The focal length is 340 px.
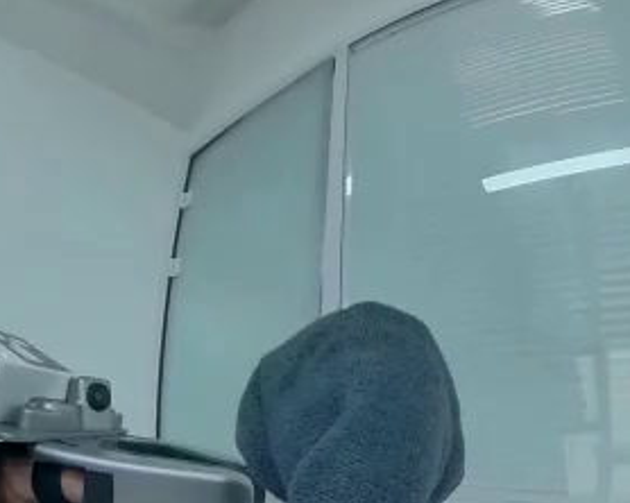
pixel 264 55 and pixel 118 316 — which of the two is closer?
pixel 118 316

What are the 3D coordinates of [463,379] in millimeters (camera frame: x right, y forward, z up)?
(279, 570, -232)

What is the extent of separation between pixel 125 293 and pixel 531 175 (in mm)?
1448

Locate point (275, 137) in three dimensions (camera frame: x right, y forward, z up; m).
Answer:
(-0.144, 1.265, 0.414)

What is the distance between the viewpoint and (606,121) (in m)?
0.555

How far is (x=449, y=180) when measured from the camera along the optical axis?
2.447ft

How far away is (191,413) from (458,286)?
101.7cm

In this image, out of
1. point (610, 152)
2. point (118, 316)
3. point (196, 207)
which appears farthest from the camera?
point (196, 207)

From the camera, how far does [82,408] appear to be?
0.538ft

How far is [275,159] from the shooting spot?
121.0 cm

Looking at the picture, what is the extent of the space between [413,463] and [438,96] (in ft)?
3.110

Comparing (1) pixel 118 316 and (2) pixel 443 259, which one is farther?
(1) pixel 118 316

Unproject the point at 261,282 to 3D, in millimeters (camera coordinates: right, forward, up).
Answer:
(-163, 1051, -90)

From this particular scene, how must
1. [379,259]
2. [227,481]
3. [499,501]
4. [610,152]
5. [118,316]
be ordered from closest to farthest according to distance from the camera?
[227,481]
[499,501]
[610,152]
[379,259]
[118,316]

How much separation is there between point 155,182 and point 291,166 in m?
0.806

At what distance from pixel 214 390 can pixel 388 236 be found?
29.72 inches

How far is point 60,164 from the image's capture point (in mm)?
1285

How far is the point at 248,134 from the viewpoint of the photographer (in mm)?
1407

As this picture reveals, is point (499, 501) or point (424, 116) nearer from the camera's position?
point (499, 501)

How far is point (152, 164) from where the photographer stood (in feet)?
5.256

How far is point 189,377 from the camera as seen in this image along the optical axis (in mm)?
1189

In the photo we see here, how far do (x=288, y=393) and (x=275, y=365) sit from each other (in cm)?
1.2

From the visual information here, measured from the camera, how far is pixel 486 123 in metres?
0.734
